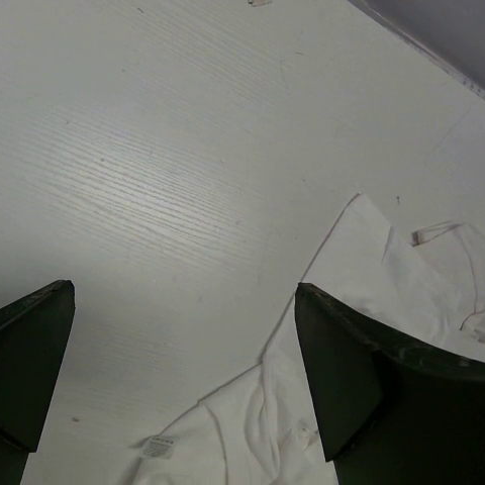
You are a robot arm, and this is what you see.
1. The white cloth at <385, 294> gets reached by a sideways scan starting at the image centre if the scan goes which way, left or right?
right
2. Should a person facing the camera turn right to look at the white cloth at <385, 294>?
no
